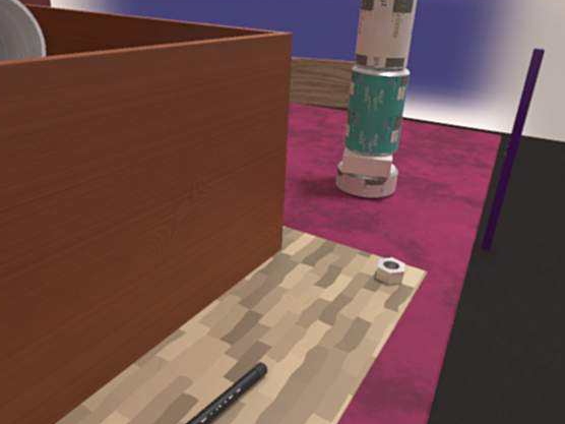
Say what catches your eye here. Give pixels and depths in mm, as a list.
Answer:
- can (375, 111): 600 mm
- nut (390, 270): 456 mm

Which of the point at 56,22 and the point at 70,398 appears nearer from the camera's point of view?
the point at 70,398

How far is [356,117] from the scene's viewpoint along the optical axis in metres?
0.617

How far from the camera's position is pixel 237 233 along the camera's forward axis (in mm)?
426

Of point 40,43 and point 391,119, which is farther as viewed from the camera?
point 391,119

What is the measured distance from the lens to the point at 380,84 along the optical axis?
1.920 feet

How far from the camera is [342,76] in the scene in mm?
1825

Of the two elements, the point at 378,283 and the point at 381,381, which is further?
the point at 378,283

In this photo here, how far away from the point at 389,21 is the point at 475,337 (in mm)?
1432

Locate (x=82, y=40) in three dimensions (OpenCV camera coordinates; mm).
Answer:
(-232, -200, 550)

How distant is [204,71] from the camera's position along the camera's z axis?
1.090 ft

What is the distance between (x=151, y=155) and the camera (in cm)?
31.0

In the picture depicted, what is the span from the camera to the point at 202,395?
1.073ft

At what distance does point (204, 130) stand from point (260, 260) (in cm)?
17.2

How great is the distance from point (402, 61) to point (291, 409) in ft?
1.440

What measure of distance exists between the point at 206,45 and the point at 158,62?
0.154 ft

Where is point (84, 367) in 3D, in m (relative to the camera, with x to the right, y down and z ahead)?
(-0.130, 0.102, 0.310)

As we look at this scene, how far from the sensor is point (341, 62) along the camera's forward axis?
180.4cm
